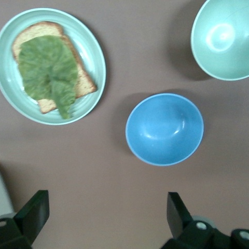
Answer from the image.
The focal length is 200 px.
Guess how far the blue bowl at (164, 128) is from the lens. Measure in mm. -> Somewhere near 393 millimetres.
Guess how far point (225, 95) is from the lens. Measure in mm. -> Somewhere near 383 millimetres.
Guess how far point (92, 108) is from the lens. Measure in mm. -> Somewhere near 369 millimetres.
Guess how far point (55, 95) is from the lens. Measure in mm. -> Somewhere near 350 millimetres.
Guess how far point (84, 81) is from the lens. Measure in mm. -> Somewhere near 356 millimetres.
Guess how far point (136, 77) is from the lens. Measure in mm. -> Somewhere near 376 millimetres.
